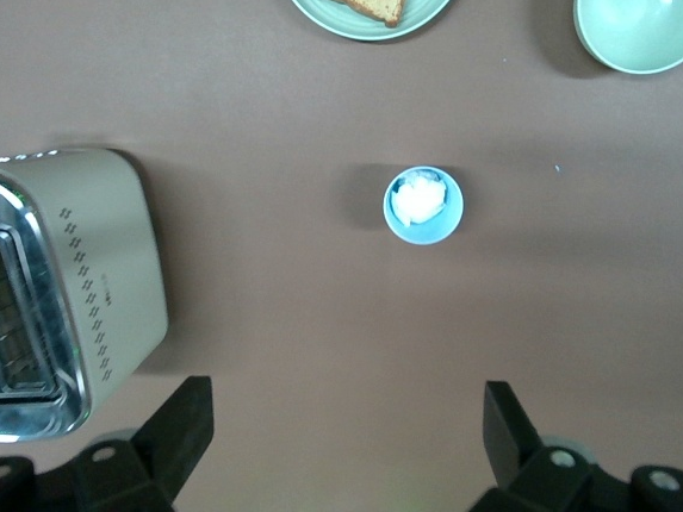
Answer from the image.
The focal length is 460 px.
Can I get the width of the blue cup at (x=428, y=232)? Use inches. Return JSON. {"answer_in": 3.1}
